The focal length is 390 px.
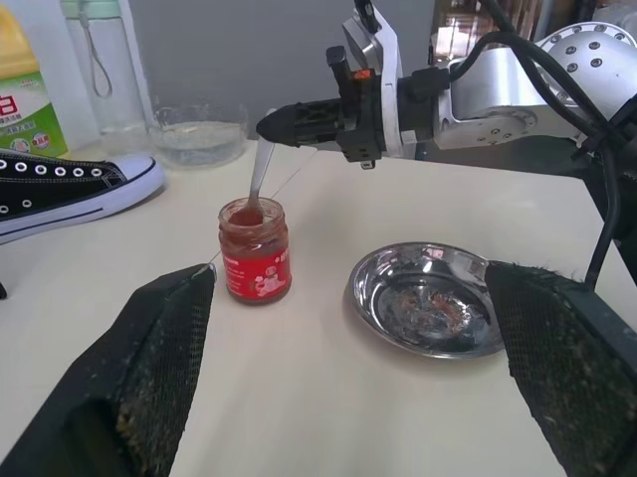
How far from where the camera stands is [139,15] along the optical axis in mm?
695

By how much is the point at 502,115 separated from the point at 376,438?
0.702 feet

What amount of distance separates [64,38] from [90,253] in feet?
1.17

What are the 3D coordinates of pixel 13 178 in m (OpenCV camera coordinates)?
(-0.320, -0.067, 0.406)

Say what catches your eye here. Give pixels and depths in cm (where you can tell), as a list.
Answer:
- spoon (256, 188): 32.0 cm
- glass bowl (199, 129)

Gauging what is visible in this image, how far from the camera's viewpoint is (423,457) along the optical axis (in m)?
0.23

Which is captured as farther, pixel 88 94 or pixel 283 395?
pixel 88 94

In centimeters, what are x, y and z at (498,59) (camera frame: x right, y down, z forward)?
(11.0, -11.2, 23.8)

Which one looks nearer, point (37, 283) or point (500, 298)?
point (500, 298)

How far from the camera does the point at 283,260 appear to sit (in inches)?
12.66

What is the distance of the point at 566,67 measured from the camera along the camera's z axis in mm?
239

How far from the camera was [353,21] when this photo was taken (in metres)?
0.29

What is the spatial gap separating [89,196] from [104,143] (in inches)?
7.83

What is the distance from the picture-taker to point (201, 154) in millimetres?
587

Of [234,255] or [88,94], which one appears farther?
[88,94]

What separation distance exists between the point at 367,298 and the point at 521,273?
9.53 inches

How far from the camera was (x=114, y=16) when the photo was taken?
538mm

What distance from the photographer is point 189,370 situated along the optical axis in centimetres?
7.9
